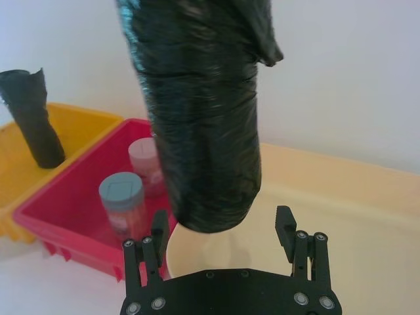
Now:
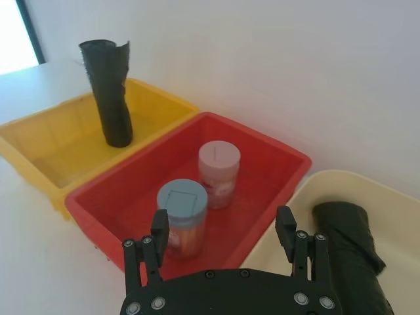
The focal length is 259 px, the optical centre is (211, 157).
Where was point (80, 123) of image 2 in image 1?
[6, 153]
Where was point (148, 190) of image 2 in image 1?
[91, 196]
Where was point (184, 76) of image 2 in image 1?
[102, 91]
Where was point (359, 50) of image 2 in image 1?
hidden
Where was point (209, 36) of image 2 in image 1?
[116, 53]
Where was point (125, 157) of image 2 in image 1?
[61, 169]
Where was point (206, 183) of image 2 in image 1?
[140, 174]
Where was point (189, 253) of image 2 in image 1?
[139, 233]
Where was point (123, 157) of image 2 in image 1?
[59, 170]
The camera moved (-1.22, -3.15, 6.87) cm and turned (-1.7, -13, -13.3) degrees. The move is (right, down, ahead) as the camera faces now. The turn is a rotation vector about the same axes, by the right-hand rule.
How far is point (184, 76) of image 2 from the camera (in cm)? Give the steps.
Match in image 1: (102, 91)
Lens distortion: small
With the camera's turn undone = (102, 91) rotated by (1.7, 13, 13.3) degrees = (183, 71)
Shift in y = 71 - 76 = -5 px, too small to triangulate
Depth ≈ 47.1 cm
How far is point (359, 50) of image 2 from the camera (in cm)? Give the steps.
Match in image 1: hidden, so can't triangulate
Depth ≈ 29.1 cm
